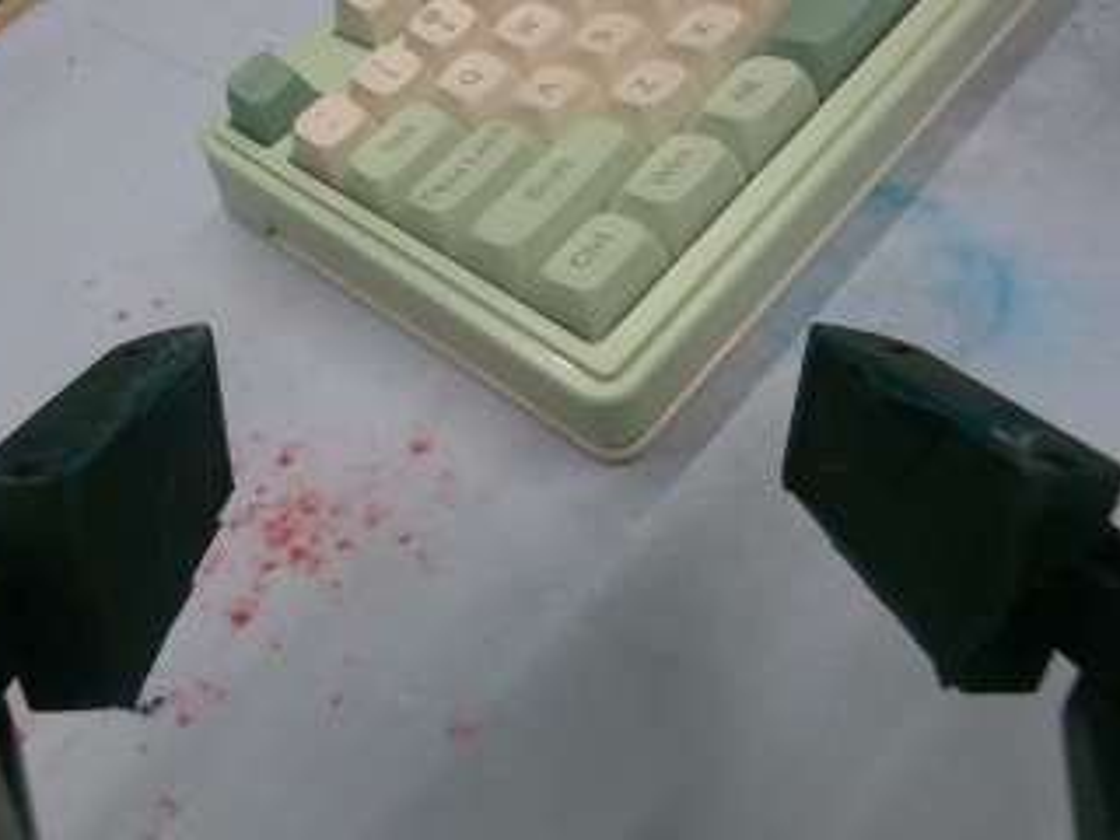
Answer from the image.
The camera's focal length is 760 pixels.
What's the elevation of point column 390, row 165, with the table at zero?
Relative to the table, the height of point column 390, row 165 is 1.2 inches.
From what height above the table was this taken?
The lens's height over the table is 5.2 inches.
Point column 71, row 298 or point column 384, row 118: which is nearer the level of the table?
The one that's lower is point column 71, row 298.
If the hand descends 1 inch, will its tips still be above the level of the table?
Yes.
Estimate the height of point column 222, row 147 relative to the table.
Point column 222, row 147 is 1.1 inches above the table.
